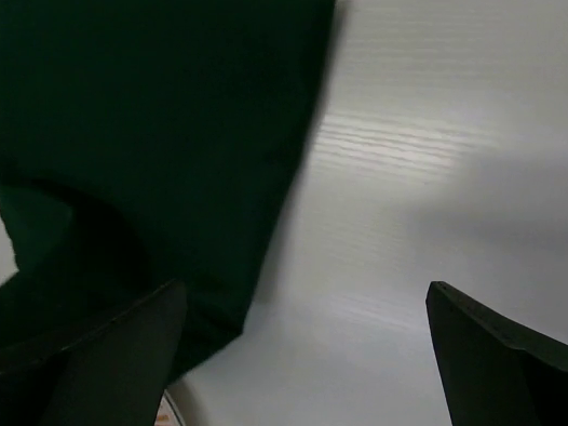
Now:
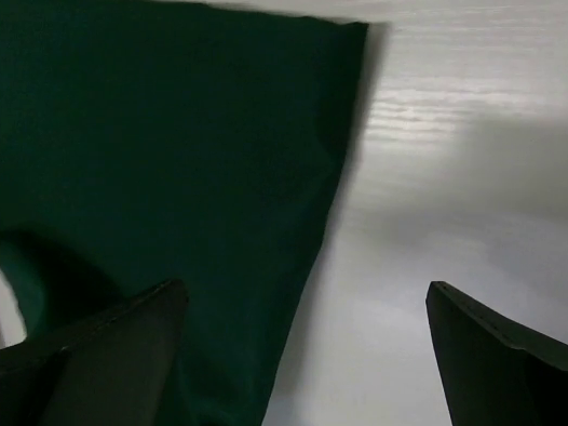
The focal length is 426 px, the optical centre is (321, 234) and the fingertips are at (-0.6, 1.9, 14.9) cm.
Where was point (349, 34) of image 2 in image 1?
[323, 3]
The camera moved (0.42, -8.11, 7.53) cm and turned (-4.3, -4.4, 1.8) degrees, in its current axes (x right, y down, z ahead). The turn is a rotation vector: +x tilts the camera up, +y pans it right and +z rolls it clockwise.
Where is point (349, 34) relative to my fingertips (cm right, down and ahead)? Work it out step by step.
Match in image 1: (323, 3)
Lens distortion: small
With the camera's turn undone = (323, 3) rotated by (4.3, 4.4, -1.8) degrees = (348, -41)
Shift in y = -41 - 34 = -75 px
Pixels from centre = -41 - 234 = -275 px
Depth = (focal length * move down - pixels from centre * move ahead) / shift = (426 * (-8.11) - (-275) * 7.53) / (-75) = (-3454.86 - (-2070.75)) / (-75) = -1384.11 / (-75) = 18.5 cm
Right of the camera = (x - centre x) * depth / focal length = (349 - 321) * 18.5 / 426 = 1.2 cm
Down from the camera = (y - centre y) * depth / focal length = (34 - 234) * 18.5 / 426 = -8.7 cm
From the fingertips = (right, down, depth) - fingertips = (1.2, -8.7, 18.5) - (-0.6, 1.9, 14.9) = (1.8, -10.6, 3.6) cm
Between the fingers? no
